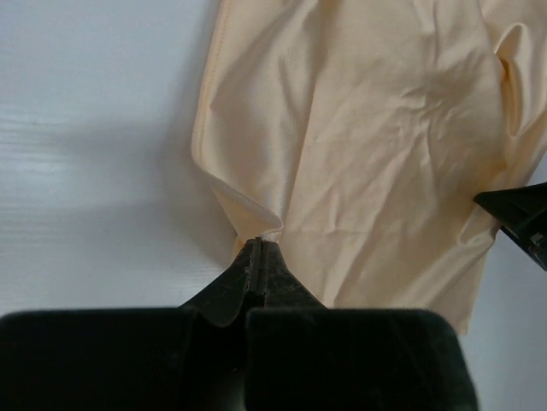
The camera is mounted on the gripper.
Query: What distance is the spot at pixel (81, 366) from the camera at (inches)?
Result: It's roughly 1.2 in from the lens.
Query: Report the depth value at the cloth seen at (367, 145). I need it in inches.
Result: I'd say 11.9 in.
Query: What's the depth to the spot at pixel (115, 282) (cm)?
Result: The camera is 23.1 cm from the spot at pixel (115, 282).
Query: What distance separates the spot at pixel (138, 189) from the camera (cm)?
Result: That's 22.9 cm.
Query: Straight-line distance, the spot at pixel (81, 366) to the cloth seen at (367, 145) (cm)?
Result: About 29.9 cm.
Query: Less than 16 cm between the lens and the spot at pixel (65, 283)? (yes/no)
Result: No.
